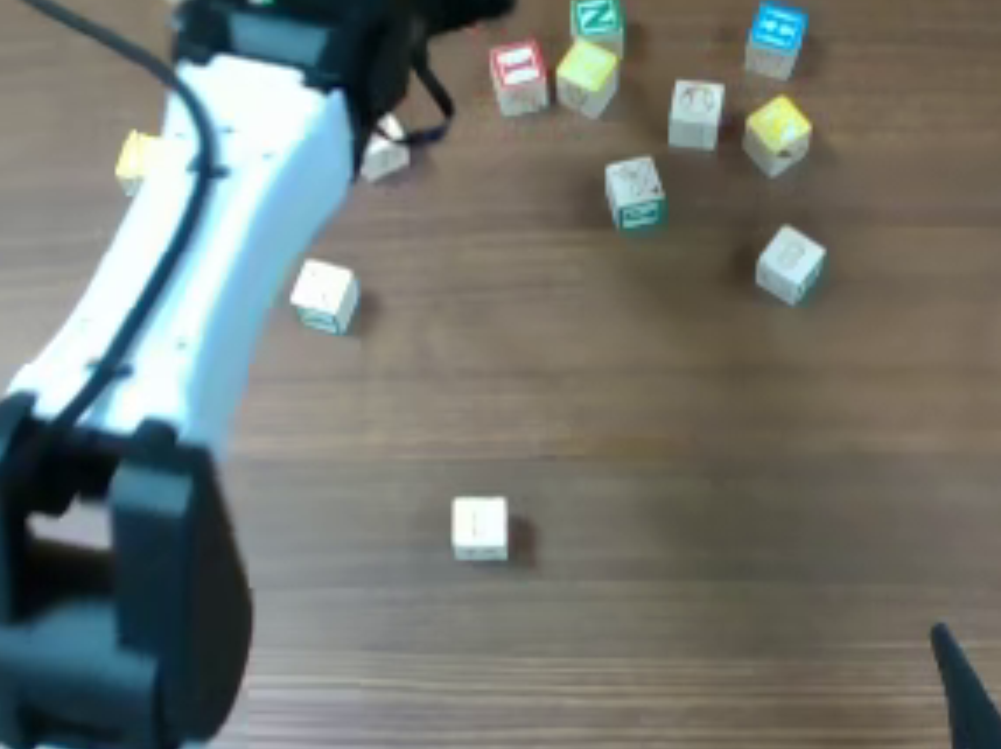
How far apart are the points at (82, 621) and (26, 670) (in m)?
0.027
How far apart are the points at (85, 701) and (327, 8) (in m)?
0.288
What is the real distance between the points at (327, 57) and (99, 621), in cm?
23.6
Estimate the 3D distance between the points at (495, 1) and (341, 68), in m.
0.195
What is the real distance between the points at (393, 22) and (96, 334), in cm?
20.2
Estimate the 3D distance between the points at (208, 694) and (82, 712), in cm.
4.3
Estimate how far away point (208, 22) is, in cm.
62.6
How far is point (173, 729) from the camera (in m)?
0.550
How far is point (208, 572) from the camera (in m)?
0.532
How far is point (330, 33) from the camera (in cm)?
62.5
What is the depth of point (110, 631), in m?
0.543
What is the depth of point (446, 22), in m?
0.793
